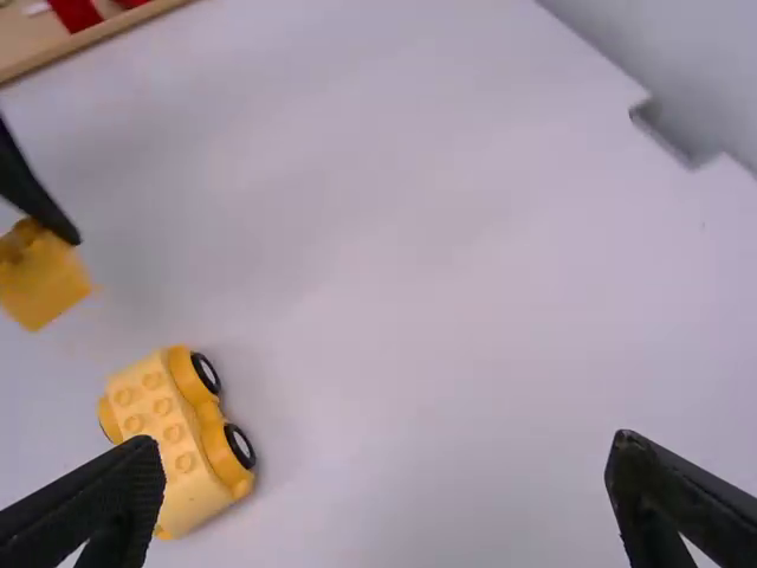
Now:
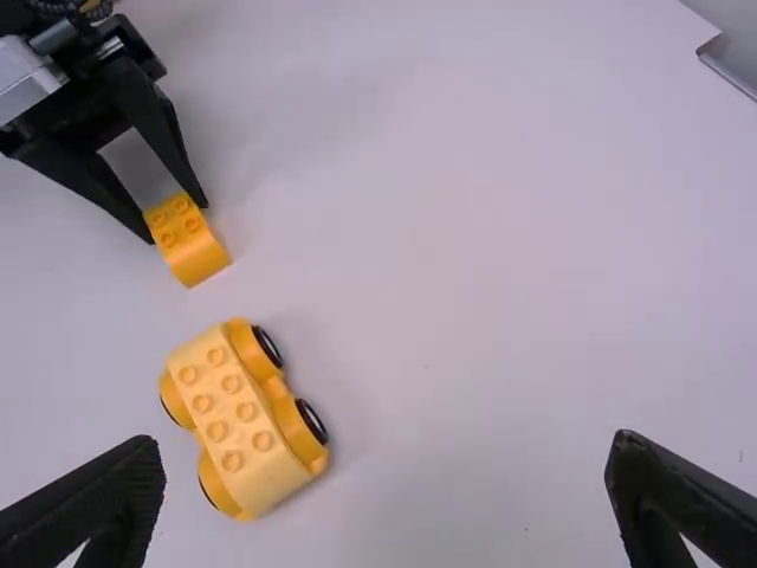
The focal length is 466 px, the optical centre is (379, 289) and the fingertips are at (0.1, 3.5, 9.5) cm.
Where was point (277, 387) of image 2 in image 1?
[209, 412]
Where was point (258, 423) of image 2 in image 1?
[183, 445]
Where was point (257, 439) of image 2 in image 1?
[180, 460]
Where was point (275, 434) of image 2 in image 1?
[198, 457]
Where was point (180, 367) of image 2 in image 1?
[117, 389]
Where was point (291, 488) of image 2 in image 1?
[212, 509]
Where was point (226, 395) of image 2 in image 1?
[156, 417]
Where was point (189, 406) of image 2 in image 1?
[122, 426]
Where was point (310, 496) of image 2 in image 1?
[233, 517]
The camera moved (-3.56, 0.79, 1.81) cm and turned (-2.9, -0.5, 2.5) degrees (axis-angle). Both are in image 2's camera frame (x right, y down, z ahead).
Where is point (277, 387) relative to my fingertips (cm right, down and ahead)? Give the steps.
Match in image 1: (209, 412)
Lens distortion: small
With the camera's turn undone = (209, 412) rotated by (2.9, 0.5, -2.5) degrees = (221, 394)
Parallax in x = 221 - 277 = -56 px
Pixels from centre = 221 - 379 = -158 px
Depth = (focal length · move right - pixels from centre · move ahead) / parallax = (466 · (-3.56) - (-158) · 1.81) / (-56) = (-1658.96 - (-285.98)) / (-56) = -1372.98 / (-56) = 24.5 cm
Right of the camera = (x - centre x) · depth / focal length = (277 - 379) · 24.5 / 466 = -5.4 cm
Down from the camera = (y - centre y) · depth / focal length = (387 - 289) · 24.5 / 466 = 5.2 cm
From the fingertips = (right, down, depth) - fingertips = (-5.4, 5.2, 24.5) - (0.1, 3.5, 9.5) = (-5.5, 1.7, 15.0) cm
Is that point where the fingertips would close? no
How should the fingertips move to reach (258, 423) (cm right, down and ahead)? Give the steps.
Match in image 1: (183, 445)
Lens distortion: small
With the camera's turn undone = (183, 445) rotated by (2.9, 0.5, -2.5) degrees = (197, 427)
Parallax in x = 197 - 258 = -61 px
Pixels from centre = 197 - 379 = -182 px
Depth = (focal length · move right - pixels from centre · move ahead) / parallax = (466 · (-3.56) - (-182) · 1.81) / (-61) = (-1658.96 - (-329.42)) / (-61) = -1329.54 / (-61) = 21.8 cm
Right of the camera = (x - centre x) · depth / focal length = (258 - 379) · 21.8 / 466 = -5.7 cm
Down from the camera = (y - centre y) · depth / focal length = (423 - 289) · 21.8 / 466 = 6.3 cm
From the fingertips = (right, down, depth) - fingertips = (-5.7, 6.3, 21.8) - (0.1, 3.5, 9.5) = (-5.8, 2.8, 12.3) cm
Is that point where the fingertips would close? no
